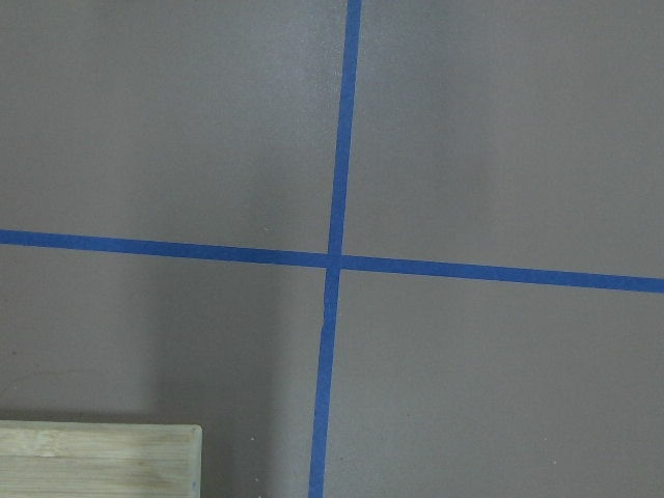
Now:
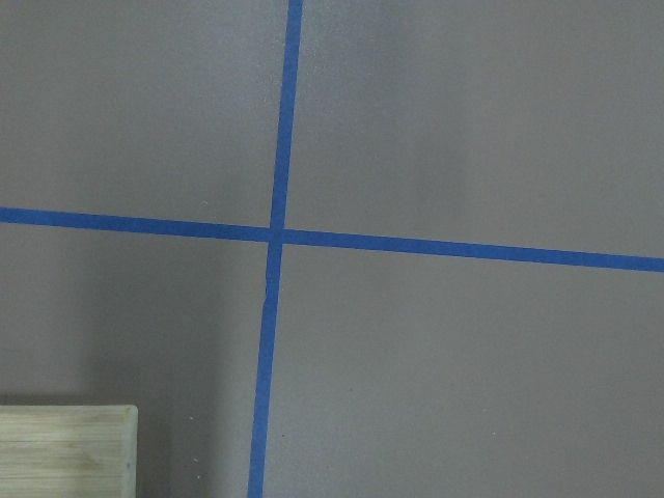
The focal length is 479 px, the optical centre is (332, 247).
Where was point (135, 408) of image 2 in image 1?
[200, 428]
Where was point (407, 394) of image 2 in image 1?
[465, 420]
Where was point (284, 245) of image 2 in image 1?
[342, 270]
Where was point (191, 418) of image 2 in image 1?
[252, 439]
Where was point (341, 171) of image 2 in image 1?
[398, 197]
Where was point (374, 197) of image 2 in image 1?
[430, 223]
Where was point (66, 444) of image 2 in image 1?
[137, 462]
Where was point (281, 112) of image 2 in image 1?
[338, 140]
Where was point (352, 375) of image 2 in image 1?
[409, 399]
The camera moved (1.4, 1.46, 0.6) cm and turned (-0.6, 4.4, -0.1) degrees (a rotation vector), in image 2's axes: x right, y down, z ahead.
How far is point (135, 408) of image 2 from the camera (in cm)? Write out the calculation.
Same point in image 1: (200, 428)
Lens distortion: small
Corrected for the turn = (200, 428) rotated by (0.6, -4.4, 0.1) degrees = (160, 426)
Shift in x = 160 - 135 = 25 px
Pixels from centre = 160 - 332 = -172 px
Depth = (focal length * move right - pixels from centre * move ahead) / shift = (479 * 1.4 - (-172) * 0.6) / 25 = (670.6 - (-103.2)) / 25 = 773.8 / 25 = 31.0 cm
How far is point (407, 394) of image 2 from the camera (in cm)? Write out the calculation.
Same point in image 1: (465, 420)
Lens distortion: small
Corrected for the turn = (465, 420) rotated by (0.6, -4.4, 0.1) degrees = (425, 411)
Shift in x = 425 - 407 = 18 px
Pixels from centre = 425 - 332 = 93 px
Depth = (focal length * move right - pixels from centre * move ahead) / shift = (479 * 1.4 - 93 * 0.6) / 18 = (670.6 - 55.8) / 18 = 614.8 / 18 = 34.2 cm
